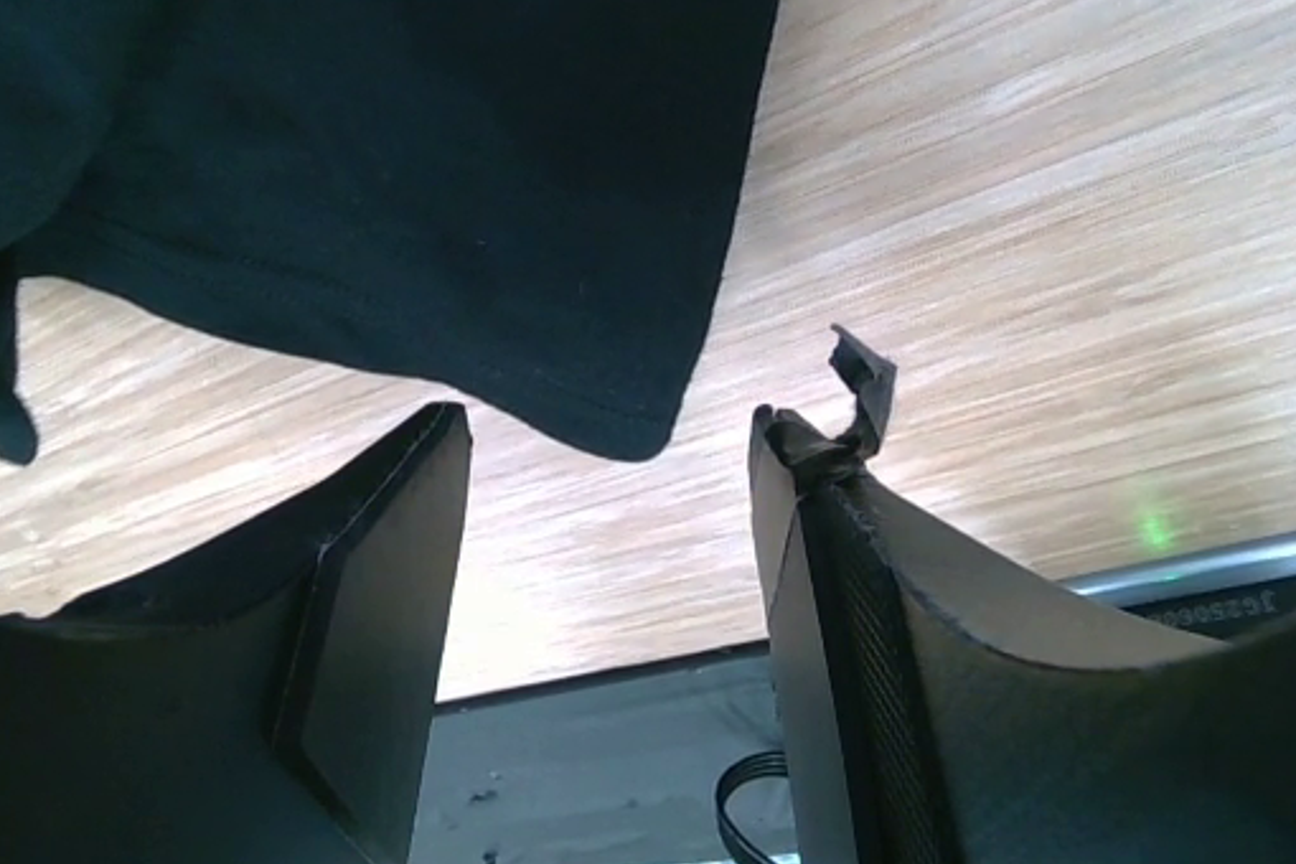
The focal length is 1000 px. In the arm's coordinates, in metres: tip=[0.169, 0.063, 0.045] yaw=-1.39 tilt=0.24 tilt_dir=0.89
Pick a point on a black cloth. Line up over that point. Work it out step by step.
Black cloth: at (324, 29)
Where the gripper would land: (638, 288)
Offset right in the image ≈ -0.049 m
Offset up in the image ≈ 0.044 m
Image right, in the arm's axes = (cos(yaw), sin(yaw)) = (cos(-1.39), sin(-1.39)) = (0.180, -0.984)
Image up, in the arm's axes = (-sin(yaw), cos(yaw)) = (0.984, 0.180)
Move = offset right · image right + offset up · image up = -0.049 · (0.180, -0.984) + 0.044 · (0.984, 0.180) = (0.034, 0.056) m
New position = tip + move = (0.169, 0.063) + (0.034, 0.056) = (0.203, 0.119) m
Distance to move = √(0.034² + 0.056²) = 0.066 m
Lined up before moving (within 0.02 m)? 0.066 ≥ 0.02, so no
